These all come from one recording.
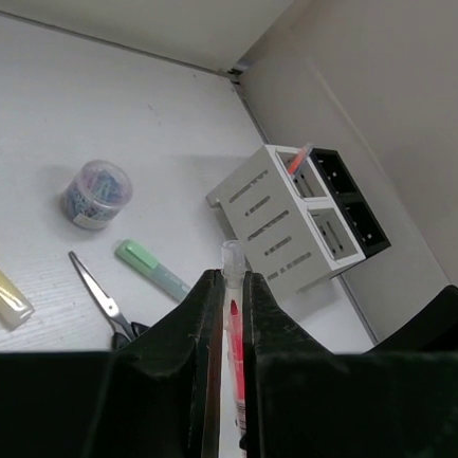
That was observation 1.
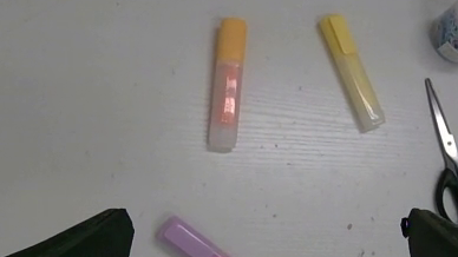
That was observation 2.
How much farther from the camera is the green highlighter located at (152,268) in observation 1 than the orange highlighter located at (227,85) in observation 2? 7.0 centimetres
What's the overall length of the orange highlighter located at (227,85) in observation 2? 12.1 centimetres
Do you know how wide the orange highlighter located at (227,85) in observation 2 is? 2.5 centimetres
